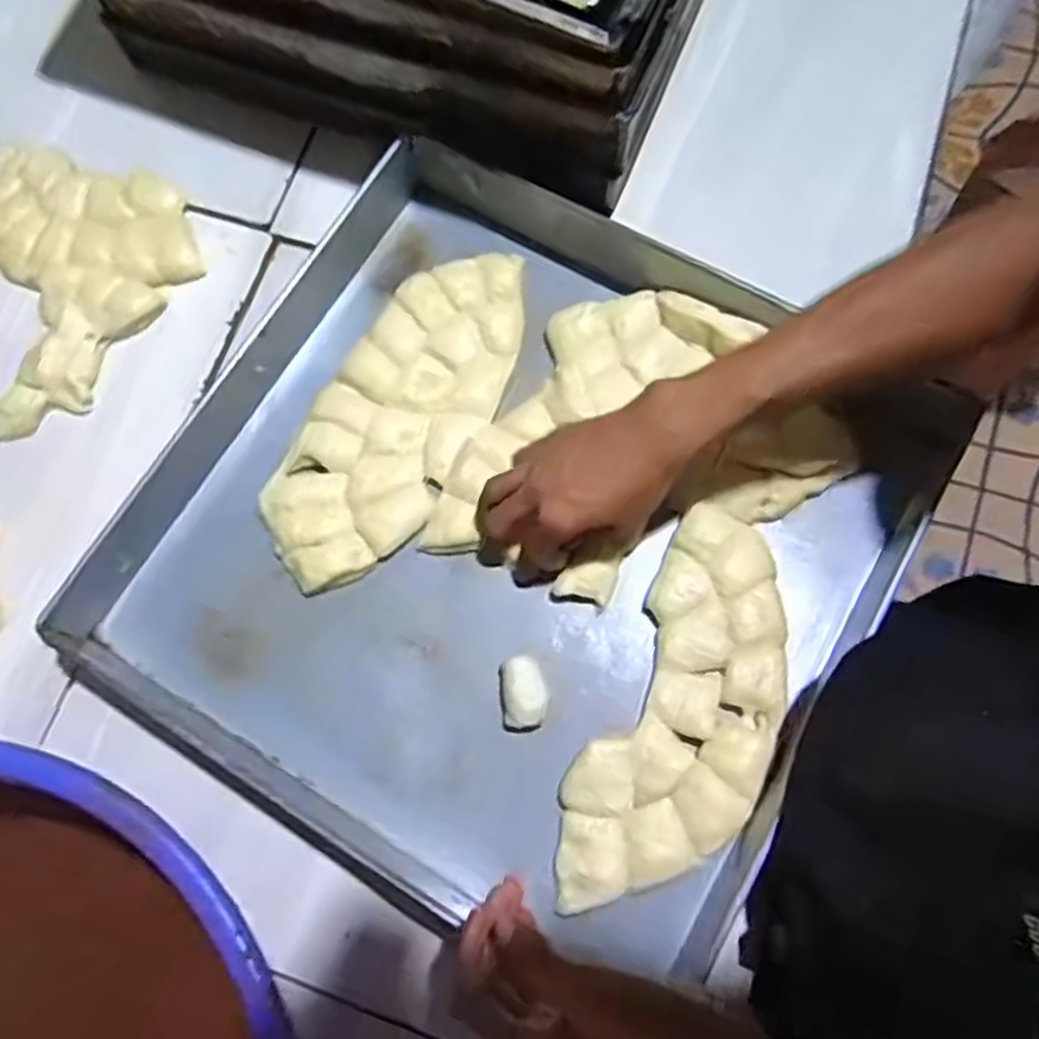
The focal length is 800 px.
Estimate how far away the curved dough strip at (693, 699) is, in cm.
52.2
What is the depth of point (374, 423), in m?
0.583
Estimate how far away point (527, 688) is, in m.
0.519
